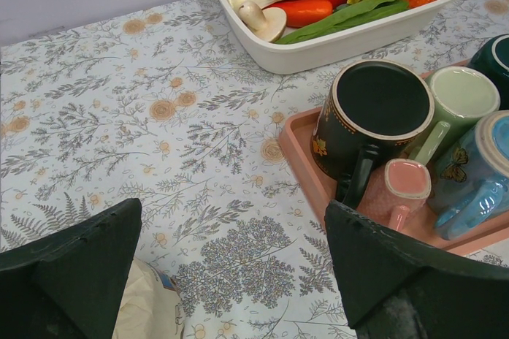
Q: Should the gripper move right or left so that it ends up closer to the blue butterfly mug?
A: right
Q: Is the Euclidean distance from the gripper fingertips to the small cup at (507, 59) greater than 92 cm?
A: no
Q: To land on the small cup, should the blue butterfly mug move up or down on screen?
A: up
